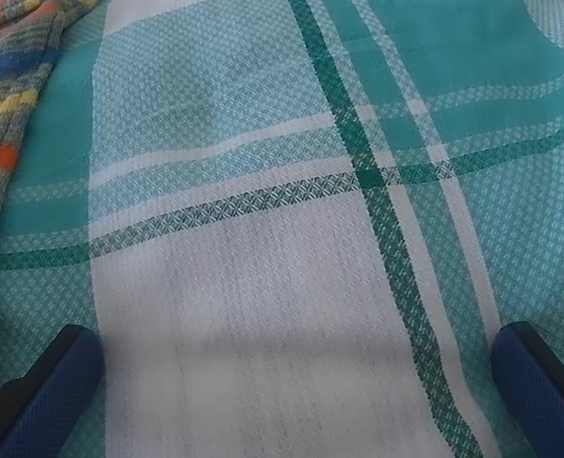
(1) Order the surface at x=455, y=4 and the surface at x=238, y=197 by distance to the camera: which is closest?
Solution: the surface at x=238, y=197
(2) how far away is the surface at x=402, y=49 from the camera in this shot
In cm, please.
Solution: 13.8 centimeters
(3) Please tell me the depth of the surface at x=547, y=417 as seen from the camera. In cm, please.
Solution: 7.0 centimeters
(4) Now find how far the surface at x=455, y=4 is from the surface at x=275, y=195. In cm, please.
Solution: 11.0 centimeters
(5) How far off is the surface at x=275, y=195 from whoever took this picture in cm?
Solution: 11.2 centimeters
(6) Say which is nearer to the lens: the surface at x=416, y=155 or the surface at x=390, y=343.
Solution: the surface at x=390, y=343
